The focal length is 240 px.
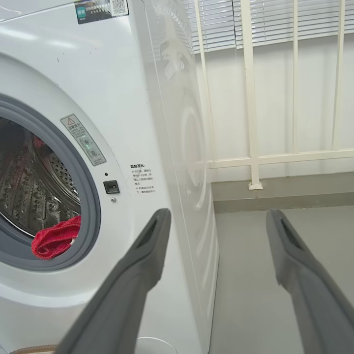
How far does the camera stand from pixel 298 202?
1009 mm

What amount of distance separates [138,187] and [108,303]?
0.309 metres

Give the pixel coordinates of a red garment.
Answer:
[55, 238]

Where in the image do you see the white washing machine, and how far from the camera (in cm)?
(133, 74), 31.1 cm

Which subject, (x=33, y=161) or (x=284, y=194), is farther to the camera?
(x=284, y=194)

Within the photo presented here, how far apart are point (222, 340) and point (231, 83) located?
95.7 cm

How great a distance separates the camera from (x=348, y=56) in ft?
3.094

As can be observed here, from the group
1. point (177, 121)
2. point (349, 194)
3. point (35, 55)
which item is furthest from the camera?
point (349, 194)

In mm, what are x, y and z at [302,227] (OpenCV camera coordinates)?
(497, 200, 887)

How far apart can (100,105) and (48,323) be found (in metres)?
0.478

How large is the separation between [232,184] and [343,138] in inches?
23.40

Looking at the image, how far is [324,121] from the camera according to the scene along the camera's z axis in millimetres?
1045

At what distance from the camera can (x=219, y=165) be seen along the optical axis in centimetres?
112.1

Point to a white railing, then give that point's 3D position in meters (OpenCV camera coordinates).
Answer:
(338, 148), at (0.769, -0.138, 1.043)

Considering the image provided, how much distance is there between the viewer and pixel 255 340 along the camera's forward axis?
0.546 meters

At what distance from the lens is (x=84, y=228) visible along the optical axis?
0.440 metres

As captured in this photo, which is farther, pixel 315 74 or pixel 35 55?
pixel 315 74

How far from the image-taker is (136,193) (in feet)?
1.219

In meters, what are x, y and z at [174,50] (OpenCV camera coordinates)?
(-0.004, -0.225, 0.425)

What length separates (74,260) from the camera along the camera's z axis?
473 millimetres
